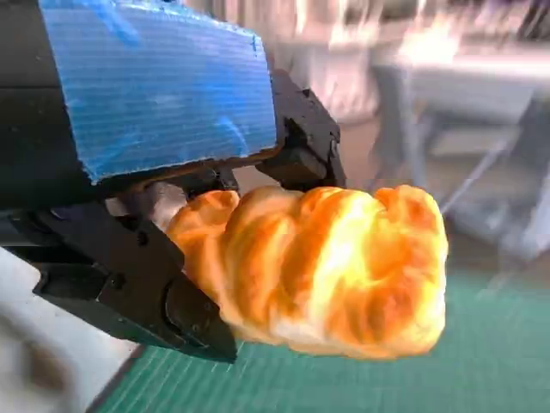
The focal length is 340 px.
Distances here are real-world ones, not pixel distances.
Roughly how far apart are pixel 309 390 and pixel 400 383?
0.195 ft

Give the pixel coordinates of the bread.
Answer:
(317, 267)

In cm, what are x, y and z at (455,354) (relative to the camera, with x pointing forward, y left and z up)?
(23.5, -12.7, -10.2)

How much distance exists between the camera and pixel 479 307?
0.270m

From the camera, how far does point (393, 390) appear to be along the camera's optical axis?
215mm

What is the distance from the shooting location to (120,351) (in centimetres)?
25.0

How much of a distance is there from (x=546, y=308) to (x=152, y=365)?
305mm

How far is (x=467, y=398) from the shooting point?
208mm

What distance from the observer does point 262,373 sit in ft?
0.754

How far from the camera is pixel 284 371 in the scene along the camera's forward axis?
231mm

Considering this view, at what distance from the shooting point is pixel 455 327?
0.254m

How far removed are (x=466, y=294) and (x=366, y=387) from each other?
129 mm

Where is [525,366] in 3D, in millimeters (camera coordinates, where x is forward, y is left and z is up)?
(224, -168, -105)

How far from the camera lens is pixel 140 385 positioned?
0.745ft

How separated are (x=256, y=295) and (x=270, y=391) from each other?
153 mm
